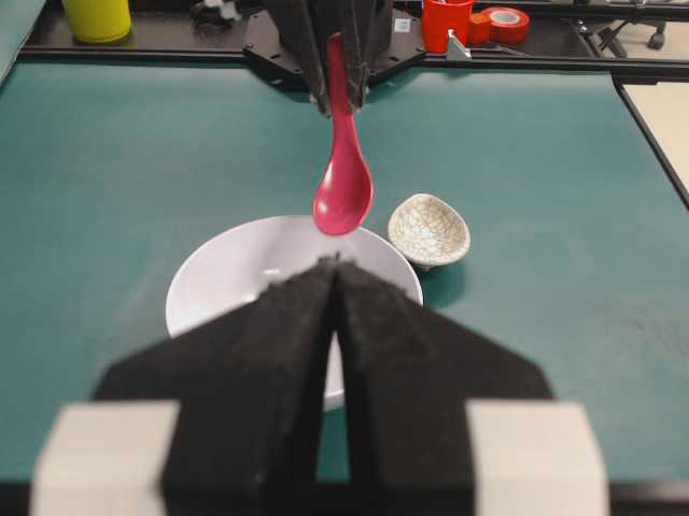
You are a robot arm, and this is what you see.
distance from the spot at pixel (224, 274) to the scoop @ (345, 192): 18.9 centimetres
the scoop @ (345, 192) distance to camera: 30.2 centimetres
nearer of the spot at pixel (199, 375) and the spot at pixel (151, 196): the spot at pixel (199, 375)
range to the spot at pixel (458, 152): 63.9 centimetres
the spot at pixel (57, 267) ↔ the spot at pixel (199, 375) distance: 48.8 centimetres
